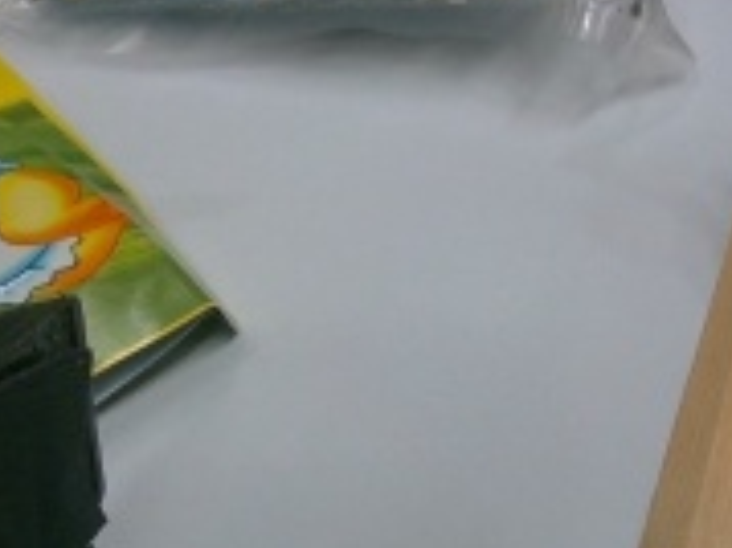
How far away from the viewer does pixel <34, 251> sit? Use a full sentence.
From where the picture was taken, pixel <34, 251> is about 0.185 meters away.
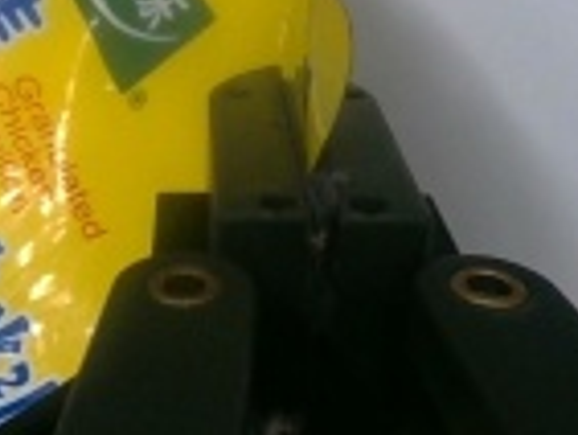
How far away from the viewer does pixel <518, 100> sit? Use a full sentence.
From where the picture was taken, pixel <518, 100> is about 0.221 meters away.
